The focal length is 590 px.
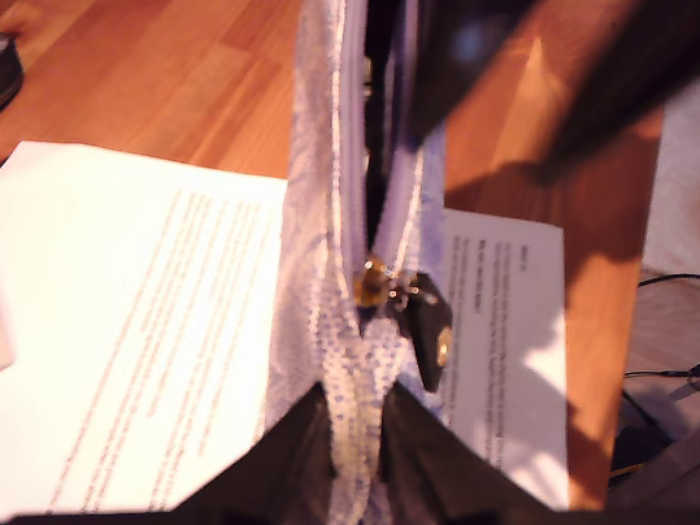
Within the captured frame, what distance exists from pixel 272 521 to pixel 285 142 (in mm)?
279

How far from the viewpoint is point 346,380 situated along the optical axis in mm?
121

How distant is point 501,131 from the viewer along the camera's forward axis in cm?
34.8

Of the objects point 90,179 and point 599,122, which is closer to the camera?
point 599,122

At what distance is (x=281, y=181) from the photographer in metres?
0.32

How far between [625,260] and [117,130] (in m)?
0.28

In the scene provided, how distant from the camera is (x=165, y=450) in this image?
24.2cm

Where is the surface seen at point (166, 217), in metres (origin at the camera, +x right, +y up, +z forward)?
(-0.095, 0.023, 0.302)

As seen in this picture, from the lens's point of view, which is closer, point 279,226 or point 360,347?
point 360,347

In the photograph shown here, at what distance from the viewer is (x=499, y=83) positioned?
369 mm

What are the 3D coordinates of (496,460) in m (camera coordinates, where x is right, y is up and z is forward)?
(0.061, -0.083, 0.248)

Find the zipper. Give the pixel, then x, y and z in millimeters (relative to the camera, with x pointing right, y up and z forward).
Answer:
(399, 195), at (11, 15, 133)

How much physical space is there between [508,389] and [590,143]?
172 millimetres

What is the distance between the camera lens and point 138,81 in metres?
0.35

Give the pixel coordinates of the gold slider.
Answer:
(374, 282)

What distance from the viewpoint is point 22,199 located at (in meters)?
0.30

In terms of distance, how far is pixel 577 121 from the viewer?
0.11 m

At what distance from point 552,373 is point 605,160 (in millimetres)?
140

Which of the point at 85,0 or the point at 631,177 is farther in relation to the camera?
the point at 85,0
